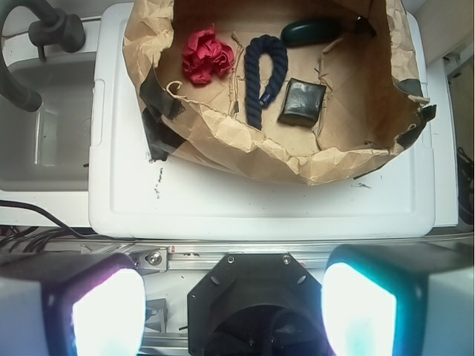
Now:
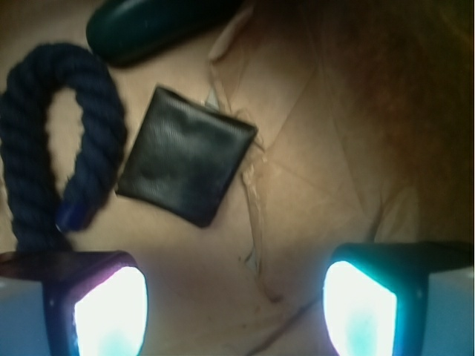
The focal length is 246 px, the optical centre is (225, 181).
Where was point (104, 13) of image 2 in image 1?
[292, 26]
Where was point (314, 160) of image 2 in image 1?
[351, 100]
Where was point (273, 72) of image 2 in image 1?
[343, 64]
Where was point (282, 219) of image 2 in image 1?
[332, 119]
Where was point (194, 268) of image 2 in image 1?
[293, 127]
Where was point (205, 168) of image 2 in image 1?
[313, 85]
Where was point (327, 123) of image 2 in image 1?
[360, 88]
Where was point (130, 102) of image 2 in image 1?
[287, 60]
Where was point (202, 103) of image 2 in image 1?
[313, 68]
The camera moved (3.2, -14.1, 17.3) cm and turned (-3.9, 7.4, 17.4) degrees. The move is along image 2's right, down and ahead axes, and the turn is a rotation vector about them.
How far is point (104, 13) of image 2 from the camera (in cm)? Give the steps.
Match in image 1: (292, 26)
Lens distortion: too large to triangulate
Estimated depth ≈ 9.1 cm
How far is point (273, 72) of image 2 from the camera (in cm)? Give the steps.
Match in image 1: (343, 64)
Lens distortion: too large to triangulate
Estimated depth ≈ 11.4 cm
